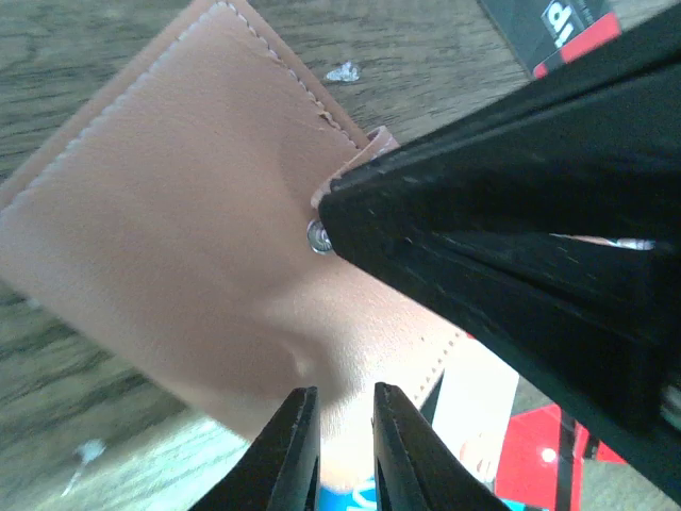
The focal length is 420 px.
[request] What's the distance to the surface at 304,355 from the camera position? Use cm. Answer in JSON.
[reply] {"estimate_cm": 10.4}
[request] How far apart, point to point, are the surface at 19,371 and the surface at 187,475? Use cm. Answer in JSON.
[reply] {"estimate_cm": 4.8}
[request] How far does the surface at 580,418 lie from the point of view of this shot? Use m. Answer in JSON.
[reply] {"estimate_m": 0.064}
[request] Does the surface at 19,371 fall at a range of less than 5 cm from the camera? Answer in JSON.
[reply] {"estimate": false}
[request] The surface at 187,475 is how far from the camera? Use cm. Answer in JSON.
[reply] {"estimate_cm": 10.9}
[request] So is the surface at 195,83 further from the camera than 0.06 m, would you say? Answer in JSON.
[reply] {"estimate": true}
